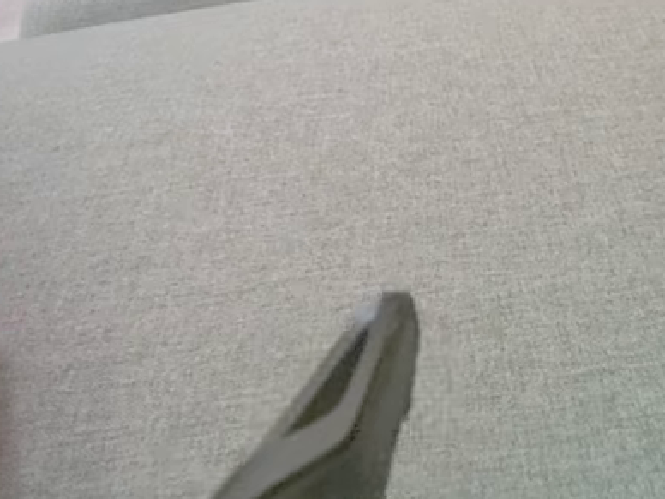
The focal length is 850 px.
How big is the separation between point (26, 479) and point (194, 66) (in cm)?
20.2

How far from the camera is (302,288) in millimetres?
231

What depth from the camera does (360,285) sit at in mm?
226

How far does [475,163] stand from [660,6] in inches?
5.36

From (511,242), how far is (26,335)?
0.416 feet

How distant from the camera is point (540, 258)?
218mm

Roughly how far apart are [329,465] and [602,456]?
0.343 ft

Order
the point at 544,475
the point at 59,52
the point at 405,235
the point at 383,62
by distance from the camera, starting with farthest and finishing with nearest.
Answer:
the point at 59,52 → the point at 383,62 → the point at 405,235 → the point at 544,475

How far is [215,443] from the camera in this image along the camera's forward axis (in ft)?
0.658

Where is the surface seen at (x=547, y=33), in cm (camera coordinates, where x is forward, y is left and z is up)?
(32.2, -8.2, 8.5)

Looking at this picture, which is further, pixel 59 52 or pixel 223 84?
pixel 59 52

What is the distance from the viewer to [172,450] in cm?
20.3

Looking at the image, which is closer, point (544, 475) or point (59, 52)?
point (544, 475)

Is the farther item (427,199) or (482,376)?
(427,199)

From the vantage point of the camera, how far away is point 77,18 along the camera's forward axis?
67.9 cm

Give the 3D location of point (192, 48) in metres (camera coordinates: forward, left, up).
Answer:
(0.384, 0.056, 0.084)

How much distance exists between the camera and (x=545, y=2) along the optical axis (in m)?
0.354

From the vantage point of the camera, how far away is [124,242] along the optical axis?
0.267 meters

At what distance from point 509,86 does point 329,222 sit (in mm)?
89

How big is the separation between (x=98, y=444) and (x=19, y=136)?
0.548 feet

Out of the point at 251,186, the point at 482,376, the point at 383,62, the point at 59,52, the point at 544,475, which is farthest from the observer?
the point at 59,52

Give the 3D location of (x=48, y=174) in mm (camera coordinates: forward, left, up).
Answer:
(310, 89, 25)

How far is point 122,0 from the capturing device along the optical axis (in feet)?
2.190
